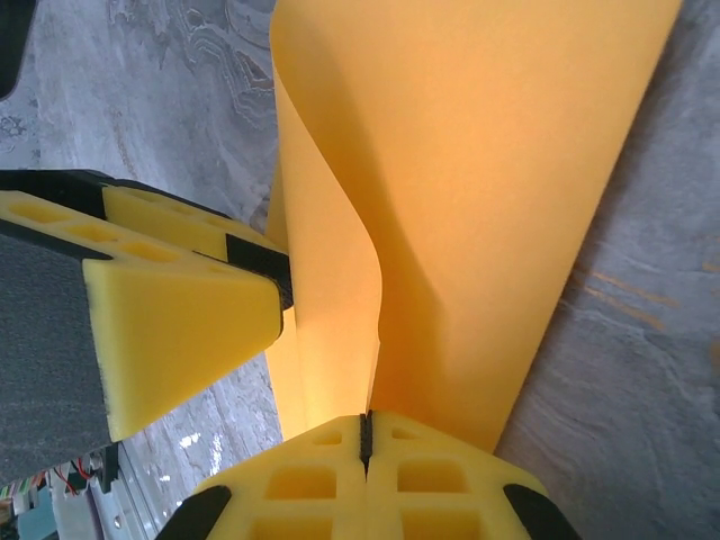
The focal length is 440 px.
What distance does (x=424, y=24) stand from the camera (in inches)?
3.39

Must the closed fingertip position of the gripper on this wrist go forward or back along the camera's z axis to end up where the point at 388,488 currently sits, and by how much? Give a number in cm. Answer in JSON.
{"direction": "back", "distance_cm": 3.1}

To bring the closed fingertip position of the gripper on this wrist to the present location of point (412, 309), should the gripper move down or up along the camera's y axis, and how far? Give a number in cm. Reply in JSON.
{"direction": "up", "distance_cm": 2.7}

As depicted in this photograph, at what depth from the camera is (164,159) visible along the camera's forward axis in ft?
0.673

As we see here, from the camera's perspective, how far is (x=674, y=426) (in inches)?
2.47

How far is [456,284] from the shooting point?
86 millimetres

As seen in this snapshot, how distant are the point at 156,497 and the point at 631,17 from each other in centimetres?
33.0

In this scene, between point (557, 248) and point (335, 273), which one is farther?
point (335, 273)

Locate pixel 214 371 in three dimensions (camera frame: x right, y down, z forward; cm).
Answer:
(-3.2, 2.2, 9.4)

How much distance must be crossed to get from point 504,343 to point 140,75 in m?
0.226

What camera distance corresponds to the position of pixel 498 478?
64 millimetres

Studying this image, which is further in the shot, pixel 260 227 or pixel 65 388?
pixel 260 227

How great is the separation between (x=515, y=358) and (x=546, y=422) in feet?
0.040

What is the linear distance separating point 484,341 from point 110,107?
0.917 ft

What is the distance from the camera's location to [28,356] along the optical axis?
7.8 cm

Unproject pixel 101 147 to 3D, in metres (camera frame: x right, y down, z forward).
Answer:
(-0.175, -0.083, 0.294)

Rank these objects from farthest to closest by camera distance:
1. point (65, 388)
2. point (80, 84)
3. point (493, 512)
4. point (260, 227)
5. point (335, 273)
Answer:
point (80, 84), point (260, 227), point (335, 273), point (65, 388), point (493, 512)

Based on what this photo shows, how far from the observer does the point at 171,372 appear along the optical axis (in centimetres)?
8.6

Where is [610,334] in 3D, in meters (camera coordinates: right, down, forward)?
(0.039, 0.010, 0.068)

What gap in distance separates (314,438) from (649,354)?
5.6cm

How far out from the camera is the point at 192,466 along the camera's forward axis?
0.720 ft

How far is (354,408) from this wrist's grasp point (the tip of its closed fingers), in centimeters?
1.2

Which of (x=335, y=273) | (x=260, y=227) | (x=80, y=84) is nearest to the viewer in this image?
(x=335, y=273)

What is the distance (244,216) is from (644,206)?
121 millimetres

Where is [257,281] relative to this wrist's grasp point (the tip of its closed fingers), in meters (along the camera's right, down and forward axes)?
(-0.024, -0.033, 0.005)

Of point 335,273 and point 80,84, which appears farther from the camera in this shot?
point 80,84

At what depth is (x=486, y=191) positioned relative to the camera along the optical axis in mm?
80
